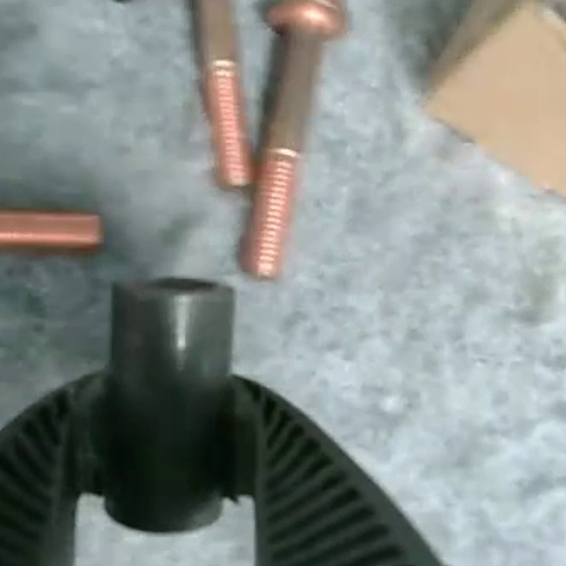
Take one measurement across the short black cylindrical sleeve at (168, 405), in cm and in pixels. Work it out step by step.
Real size: about 1.9 cm
Edge pixels: (104, 405), (232, 405)
Apparent size = 232 - 104 = 128 px
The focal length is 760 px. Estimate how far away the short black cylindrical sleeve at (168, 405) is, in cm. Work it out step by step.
Distance = focal length * real size / apparent size = 760 * 1.9 / 128 = 11.3 cm
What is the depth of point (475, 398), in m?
0.174
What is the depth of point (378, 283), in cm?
17.8
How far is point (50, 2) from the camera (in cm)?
18.3
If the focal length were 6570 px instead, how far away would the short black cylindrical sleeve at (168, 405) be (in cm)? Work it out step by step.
Distance = focal length * real size / apparent size = 6570 * 1.9 / 128 = 97.5 cm
